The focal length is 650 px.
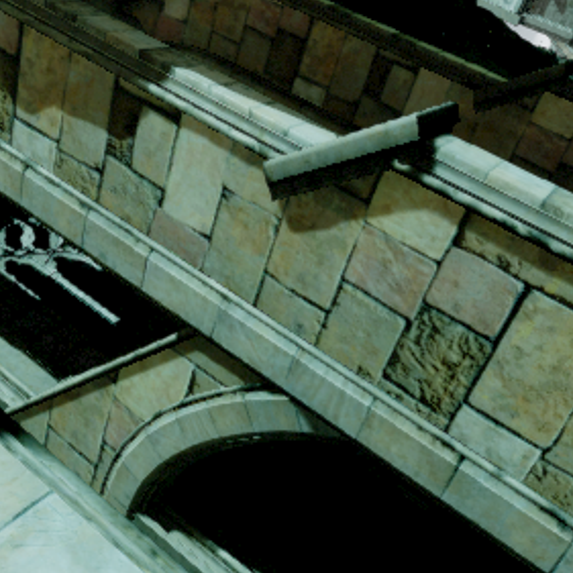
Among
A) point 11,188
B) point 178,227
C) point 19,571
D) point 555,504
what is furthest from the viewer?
point 11,188

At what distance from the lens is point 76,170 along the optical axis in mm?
6663

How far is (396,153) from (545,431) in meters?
2.34

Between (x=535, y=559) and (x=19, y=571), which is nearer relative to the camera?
(x=19, y=571)

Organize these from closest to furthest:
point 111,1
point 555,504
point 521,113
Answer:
point 555,504, point 521,113, point 111,1

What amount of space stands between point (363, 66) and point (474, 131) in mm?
2170

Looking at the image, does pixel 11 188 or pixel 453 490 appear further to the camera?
pixel 11 188

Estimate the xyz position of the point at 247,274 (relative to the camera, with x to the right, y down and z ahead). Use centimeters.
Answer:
(-34, -13, 592)

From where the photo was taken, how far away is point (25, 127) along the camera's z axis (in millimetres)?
6859

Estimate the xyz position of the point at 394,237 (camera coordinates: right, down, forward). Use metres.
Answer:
(0.84, -0.40, 5.00)

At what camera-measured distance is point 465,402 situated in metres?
5.18

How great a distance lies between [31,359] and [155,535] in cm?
312

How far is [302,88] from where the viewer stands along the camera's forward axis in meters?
11.4

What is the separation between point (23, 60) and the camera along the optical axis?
21.4 feet

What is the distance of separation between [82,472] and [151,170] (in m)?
4.40

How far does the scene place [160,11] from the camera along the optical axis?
1251 cm

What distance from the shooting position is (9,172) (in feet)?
23.4

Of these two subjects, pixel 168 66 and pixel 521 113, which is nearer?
pixel 168 66

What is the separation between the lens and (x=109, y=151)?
6.32 meters

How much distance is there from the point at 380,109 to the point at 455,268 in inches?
262

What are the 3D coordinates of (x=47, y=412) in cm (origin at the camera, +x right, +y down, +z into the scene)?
(-301, 156, 853)

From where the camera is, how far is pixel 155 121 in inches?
231

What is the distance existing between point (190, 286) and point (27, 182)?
231cm
